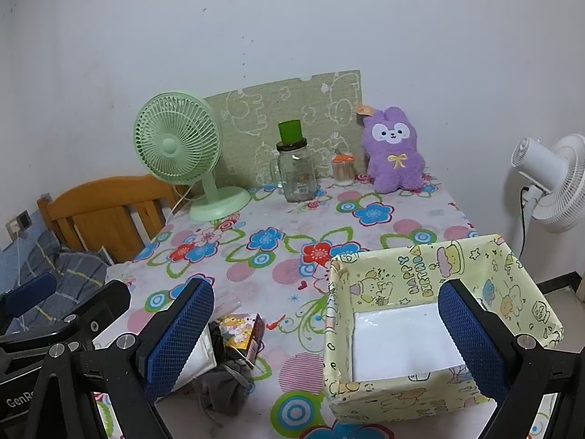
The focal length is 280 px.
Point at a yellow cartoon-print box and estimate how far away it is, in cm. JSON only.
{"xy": [418, 269], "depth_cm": 29.0}
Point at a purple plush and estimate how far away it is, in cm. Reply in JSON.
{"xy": [393, 152], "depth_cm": 62.1}
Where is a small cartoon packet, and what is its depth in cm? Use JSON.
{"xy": [240, 333], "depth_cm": 29.9}
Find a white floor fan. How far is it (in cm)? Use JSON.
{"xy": [556, 182], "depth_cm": 55.4}
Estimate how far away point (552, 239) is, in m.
0.875
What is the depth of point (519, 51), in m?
0.588
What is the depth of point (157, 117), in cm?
49.7
